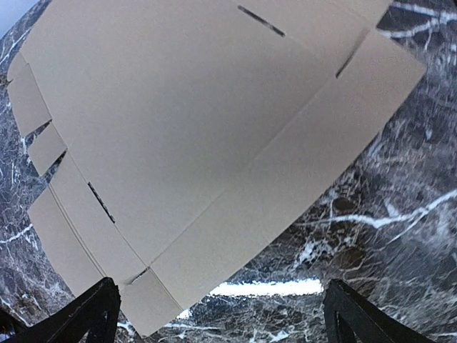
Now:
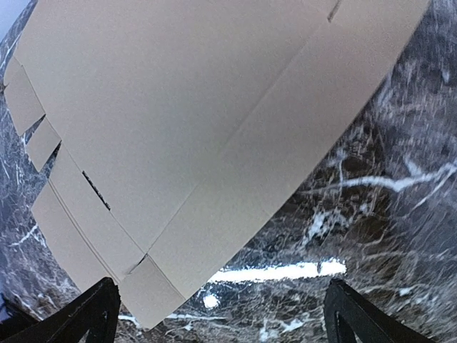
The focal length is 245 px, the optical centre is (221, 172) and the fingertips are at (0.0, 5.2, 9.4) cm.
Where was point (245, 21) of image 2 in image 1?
[263, 66]
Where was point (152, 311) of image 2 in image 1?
[150, 319]
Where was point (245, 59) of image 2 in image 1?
[259, 103]
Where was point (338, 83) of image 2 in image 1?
[338, 134]
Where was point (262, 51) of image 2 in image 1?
[275, 97]
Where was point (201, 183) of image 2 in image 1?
[209, 209]
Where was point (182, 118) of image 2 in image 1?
[195, 148]
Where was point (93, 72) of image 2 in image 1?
[101, 79]
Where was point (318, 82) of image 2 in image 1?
[321, 131]
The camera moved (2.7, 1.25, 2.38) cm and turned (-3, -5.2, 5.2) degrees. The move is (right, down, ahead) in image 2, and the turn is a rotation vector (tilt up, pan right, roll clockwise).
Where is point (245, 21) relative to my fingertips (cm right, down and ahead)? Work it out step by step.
In image 1: (263, 66)
Lens distortion: noticeable, but triangulation still works here
Corrected for the turn = (263, 66) rotated by (3, 5.2, -5.2) degrees = (277, 44)
Shift in x = 277 − 245 = 32 px
Pixels from centre = 277 − 221 = 56 px
Depth = (focal length × move right − pixels from centre × move ahead) / shift = (245 × 2.7 − 56 × 2.38) / 32 = (661.5 − 133.28) / 32 = 528.22 / 32 = 16.5 cm
Right of the camera ≈ 1.9 cm
Down from the camera ≈ -11.6 cm
From the fingertips = (right, down, depth) − fingertips = (1.9, -11.6, 16.5) − (0.0, 5.2, 9.4) = (1.9, -16.8, 7.1) cm
Would closing now pinch that exact spot? no
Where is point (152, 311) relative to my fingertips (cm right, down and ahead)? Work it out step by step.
In image 1: (150, 319)
Lens distortion: noticeable, but triangulation still works here
Corrected for the turn = (150, 319) rotated by (3, 5.2, -5.2) degrees = (187, 304)
Shift in x = 187 − 152 = 35 px
Pixels from centre = 187 − 221 = -34 px
Depth = (focal length × move right − pixels from centre × move ahead) / shift = (245 × 2.7 − (-34) × 2.38) / 35 = (661.5 − (-80.92)) / 35 = 742.42 / 35 = 21.2 cm
Right of the camera ≈ -7.0 cm
Down from the camera ≈ 14.0 cm
From the fingertips = (right, down, depth) − fingertips = (-7.0, 14.0, 21.2) − (0.0, 5.2, 9.4) = (-7.0, 8.8, 11.8) cm
Would closing now pinch that exact spot? no
